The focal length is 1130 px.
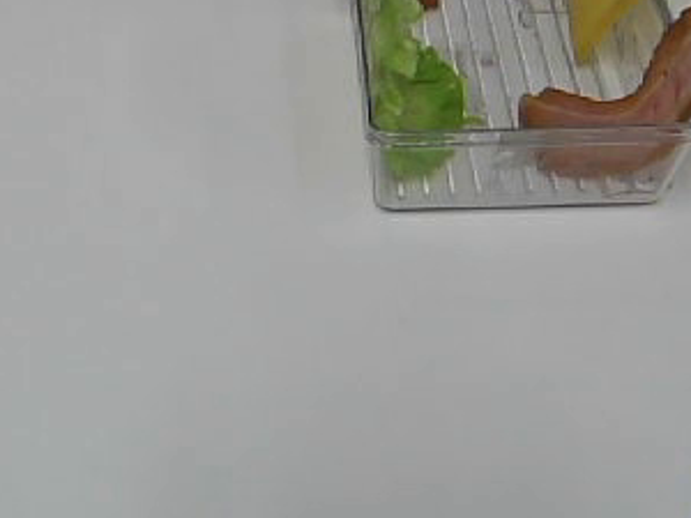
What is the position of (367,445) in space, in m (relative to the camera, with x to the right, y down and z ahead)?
(0.008, 0.066, 0.405)

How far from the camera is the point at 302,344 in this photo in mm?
432

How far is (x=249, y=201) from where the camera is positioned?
479 mm

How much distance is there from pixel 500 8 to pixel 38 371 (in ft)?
0.964

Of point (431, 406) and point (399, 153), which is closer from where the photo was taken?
point (431, 406)

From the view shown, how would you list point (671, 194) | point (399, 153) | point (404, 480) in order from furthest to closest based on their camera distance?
1. point (671, 194)
2. point (399, 153)
3. point (404, 480)

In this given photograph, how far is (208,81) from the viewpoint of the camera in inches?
20.73

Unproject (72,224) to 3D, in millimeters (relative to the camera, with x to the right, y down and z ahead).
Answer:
(-113, -14, 465)

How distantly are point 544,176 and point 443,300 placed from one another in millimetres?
70

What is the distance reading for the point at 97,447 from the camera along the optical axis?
0.398 metres

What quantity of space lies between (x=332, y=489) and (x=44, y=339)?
12.5 centimetres

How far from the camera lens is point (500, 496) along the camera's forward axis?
15.54 inches

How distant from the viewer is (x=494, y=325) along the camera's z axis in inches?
17.43

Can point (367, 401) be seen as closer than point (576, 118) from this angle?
Yes

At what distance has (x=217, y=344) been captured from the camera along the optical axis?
16.93 inches

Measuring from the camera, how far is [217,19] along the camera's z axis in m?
0.555

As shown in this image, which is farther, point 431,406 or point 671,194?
point 671,194

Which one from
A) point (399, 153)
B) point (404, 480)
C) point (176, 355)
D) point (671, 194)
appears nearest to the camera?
point (404, 480)

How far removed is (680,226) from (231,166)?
0.189 m

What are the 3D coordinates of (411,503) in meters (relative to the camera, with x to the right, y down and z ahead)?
(0.022, 0.083, 0.391)

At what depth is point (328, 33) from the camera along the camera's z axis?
21.71 inches

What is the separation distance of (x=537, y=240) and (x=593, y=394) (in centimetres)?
7.5

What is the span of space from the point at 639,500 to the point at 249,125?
0.755 ft
